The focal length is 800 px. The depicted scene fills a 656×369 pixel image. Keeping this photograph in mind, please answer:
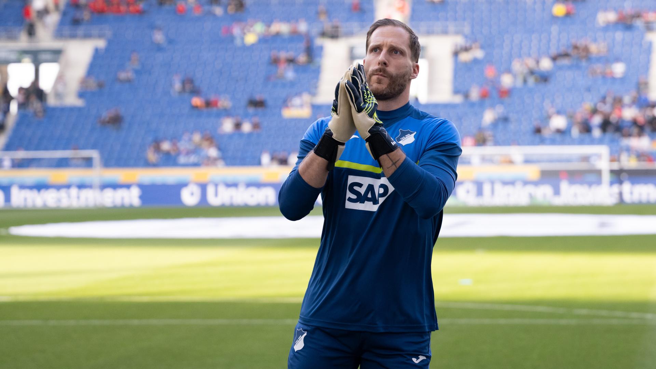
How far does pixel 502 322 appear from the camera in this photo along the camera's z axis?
28.5 ft

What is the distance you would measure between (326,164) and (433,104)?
118ft

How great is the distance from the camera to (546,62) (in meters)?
39.0

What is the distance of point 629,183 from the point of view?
2886 cm

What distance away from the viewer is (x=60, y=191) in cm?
3222

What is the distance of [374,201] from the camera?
3318 millimetres

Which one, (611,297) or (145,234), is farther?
(145,234)

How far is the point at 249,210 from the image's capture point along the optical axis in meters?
28.3

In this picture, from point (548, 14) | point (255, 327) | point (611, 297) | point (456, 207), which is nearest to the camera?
point (255, 327)

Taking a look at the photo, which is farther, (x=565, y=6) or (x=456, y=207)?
(x=565, y=6)

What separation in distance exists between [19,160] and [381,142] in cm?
3656

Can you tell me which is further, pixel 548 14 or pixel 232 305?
pixel 548 14

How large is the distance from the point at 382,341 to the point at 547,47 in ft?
128

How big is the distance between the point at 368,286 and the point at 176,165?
3410 cm

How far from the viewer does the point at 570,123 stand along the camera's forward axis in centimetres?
3531

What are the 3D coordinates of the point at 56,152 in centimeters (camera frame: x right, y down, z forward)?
(-1280, -152, 3769)

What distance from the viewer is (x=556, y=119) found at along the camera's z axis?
116ft

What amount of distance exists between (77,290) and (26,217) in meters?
17.7

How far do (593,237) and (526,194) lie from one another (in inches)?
456

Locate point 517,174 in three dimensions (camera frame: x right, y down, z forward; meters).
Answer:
(7.03, -0.39, 29.70)

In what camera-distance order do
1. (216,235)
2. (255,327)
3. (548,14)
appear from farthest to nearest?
(548,14)
(216,235)
(255,327)

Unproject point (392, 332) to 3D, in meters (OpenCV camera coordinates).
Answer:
(0.26, 0.60, 3.26)

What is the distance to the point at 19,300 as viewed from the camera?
418 inches
